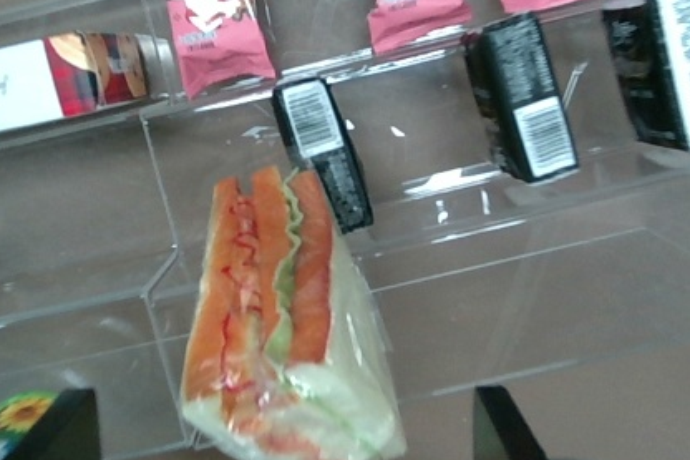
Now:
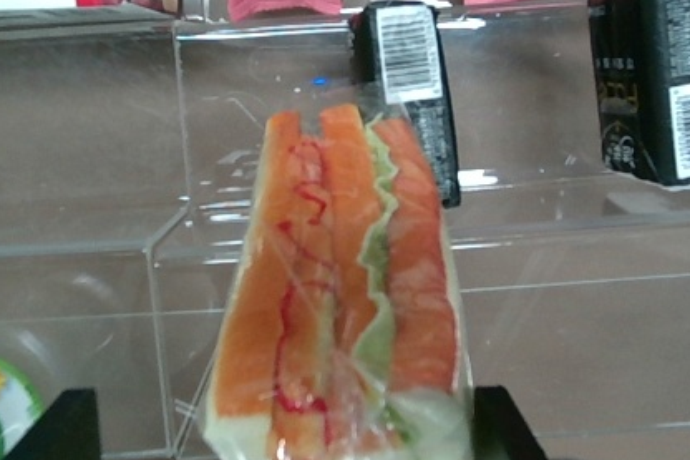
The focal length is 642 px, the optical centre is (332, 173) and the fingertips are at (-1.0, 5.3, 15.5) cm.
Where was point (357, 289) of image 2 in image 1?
[270, 308]
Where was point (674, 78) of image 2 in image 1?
[516, 103]
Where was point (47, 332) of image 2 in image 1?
[83, 367]
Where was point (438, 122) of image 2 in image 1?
[344, 164]
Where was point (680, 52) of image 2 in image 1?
[517, 82]
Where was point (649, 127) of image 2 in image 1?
[508, 140]
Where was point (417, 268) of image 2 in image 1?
[309, 286]
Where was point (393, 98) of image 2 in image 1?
[307, 153]
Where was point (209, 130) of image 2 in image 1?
[186, 185]
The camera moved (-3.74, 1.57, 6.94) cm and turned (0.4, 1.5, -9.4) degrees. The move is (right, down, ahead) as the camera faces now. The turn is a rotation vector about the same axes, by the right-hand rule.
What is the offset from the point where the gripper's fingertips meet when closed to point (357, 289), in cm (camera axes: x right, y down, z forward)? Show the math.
Same point in image 1: (270, 308)
Lens distortion: small
Corrected for the turn = (270, 308) rotated by (-0.4, -1.5, 9.4) degrees = (231, 300)
Disparity in x = 231 - 357 = -126 px
Pixels from centre = 231 - 332 = -101 px
Depth = (focal length * move right - pixels from centre * move ahead) / disparity = (642 * (-3.74) - (-101) * 6.94) / (-126) = (-2401.08 - (-700.94)) / (-126) = -1700.14 / (-126) = 13.5 cm
Right of the camera = (x - centre x) * depth / focal length = (357 - 332) * 13.5 / 642 = 0.5 cm
Down from the camera = (y - centre y) * depth / focal length = (289 - 173) * 13.5 / 642 = 2.4 cm
Offset = (right, down, depth) - fingertips = (0.5, 2.4, 13.5) - (-1.0, 5.3, 15.5) = (1.5, -2.9, -2.0) cm
Would the fingertips close on that exact spot? no
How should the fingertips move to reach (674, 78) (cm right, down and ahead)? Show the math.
Same point in image 1: (516, 103)
Lens distortion: small
Corrected for the turn = (516, 103) rotated by (-0.4, -1.5, 9.4) degrees = (506, 137)
Disparity in x = 506 - 674 = -168 px
Pixels from centre = 506 - 332 = 174 px
Depth = (focal length * move right - pixels from centre * move ahead) / disparity = (642 * (-3.74) - 174 * 6.94) / (-168) = (-2401.08 - 1207.56) / (-168) = -3608.64 / (-168) = 21.5 cm
Right of the camera = (x - centre x) * depth / focal length = (674 - 332) * 21.5 / 642 = 11.5 cm
Down from the camera = (y - centre y) * depth / focal length = (78 - 173) * 21.5 / 642 = -3.2 cm
Offset = (right, down, depth) - fingertips = (11.5, -3.2, 21.5) - (-1.0, 5.3, 15.5) = (12.5, -8.5, 6.0) cm
Would the fingertips close on that exact spot? no
